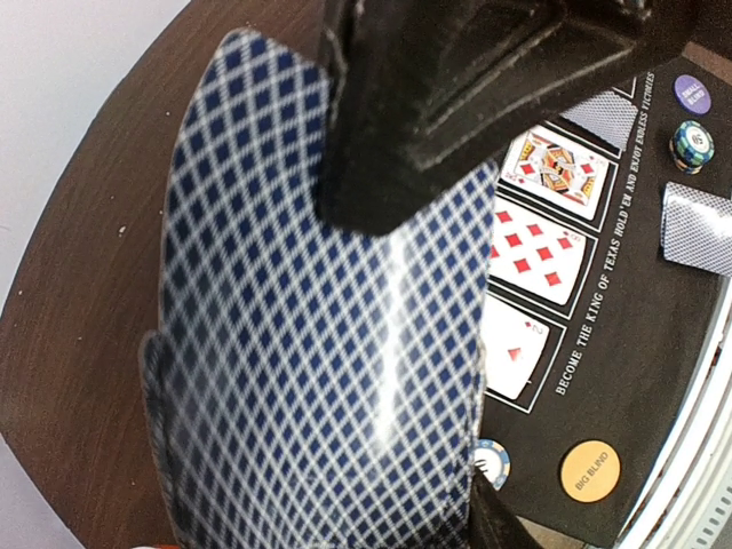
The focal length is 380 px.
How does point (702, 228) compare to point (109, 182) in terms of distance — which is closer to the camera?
point (702, 228)

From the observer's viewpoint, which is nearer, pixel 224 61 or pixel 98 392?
pixel 224 61

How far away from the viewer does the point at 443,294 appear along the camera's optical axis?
6.6 cm

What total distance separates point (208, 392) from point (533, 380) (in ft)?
0.861

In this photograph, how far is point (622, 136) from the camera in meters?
0.283

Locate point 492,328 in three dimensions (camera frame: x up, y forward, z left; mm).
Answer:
(-31, 272, -84)

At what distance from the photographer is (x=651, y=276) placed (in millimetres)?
262

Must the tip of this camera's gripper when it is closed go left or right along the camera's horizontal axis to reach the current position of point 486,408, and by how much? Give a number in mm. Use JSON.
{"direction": "right", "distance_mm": 79}

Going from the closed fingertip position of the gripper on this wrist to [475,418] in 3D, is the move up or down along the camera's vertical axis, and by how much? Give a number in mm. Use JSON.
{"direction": "up", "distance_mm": 28}

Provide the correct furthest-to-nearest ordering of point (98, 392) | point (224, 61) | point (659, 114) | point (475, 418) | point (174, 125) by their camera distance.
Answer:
point (174, 125)
point (98, 392)
point (659, 114)
point (475, 418)
point (224, 61)

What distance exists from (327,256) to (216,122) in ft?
0.085

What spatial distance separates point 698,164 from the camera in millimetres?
250

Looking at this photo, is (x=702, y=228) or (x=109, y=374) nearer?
(x=702, y=228)

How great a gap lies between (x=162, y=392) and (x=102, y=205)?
42.8cm

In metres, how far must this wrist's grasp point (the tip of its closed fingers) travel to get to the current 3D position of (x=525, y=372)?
0.203

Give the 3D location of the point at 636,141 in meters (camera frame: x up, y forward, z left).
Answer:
(0.133, 0.282, -0.239)

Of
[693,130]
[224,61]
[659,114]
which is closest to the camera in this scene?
[224,61]

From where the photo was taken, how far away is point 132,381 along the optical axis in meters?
0.311

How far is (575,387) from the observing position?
257 millimetres

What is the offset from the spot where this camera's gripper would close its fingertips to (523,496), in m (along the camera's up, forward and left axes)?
(-0.107, 0.153, -0.110)

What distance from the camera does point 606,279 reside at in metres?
0.268

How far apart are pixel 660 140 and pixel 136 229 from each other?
522mm

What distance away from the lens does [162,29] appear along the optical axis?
0.391m

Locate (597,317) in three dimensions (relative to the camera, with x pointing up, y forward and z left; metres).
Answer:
(-0.024, 0.264, -0.171)

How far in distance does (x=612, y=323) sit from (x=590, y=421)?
3.07 inches

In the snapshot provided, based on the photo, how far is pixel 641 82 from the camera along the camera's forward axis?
0.949 feet

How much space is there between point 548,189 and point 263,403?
298mm
